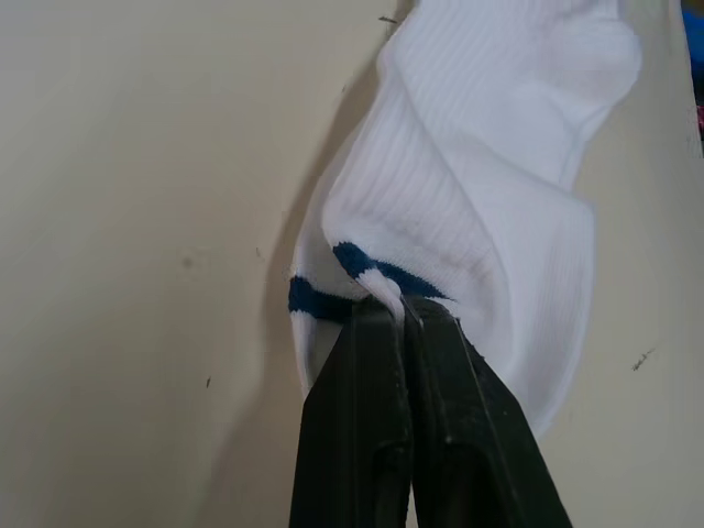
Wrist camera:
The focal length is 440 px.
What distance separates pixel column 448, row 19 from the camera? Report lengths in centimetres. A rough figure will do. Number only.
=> 15
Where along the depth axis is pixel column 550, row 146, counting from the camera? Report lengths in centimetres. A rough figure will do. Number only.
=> 15
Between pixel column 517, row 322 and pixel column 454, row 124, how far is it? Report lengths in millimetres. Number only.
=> 61
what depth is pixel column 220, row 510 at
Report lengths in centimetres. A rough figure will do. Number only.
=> 9
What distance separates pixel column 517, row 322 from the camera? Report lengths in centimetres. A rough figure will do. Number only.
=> 11
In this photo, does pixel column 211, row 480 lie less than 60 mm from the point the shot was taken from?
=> No
